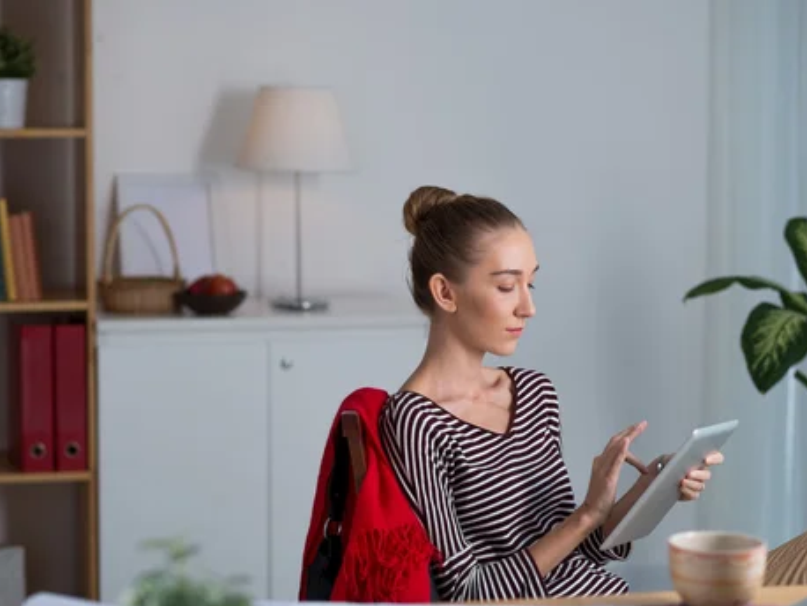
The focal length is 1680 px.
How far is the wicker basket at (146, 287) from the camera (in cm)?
399.4
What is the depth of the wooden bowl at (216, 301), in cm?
395.3
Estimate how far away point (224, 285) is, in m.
3.971
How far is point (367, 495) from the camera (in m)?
2.326
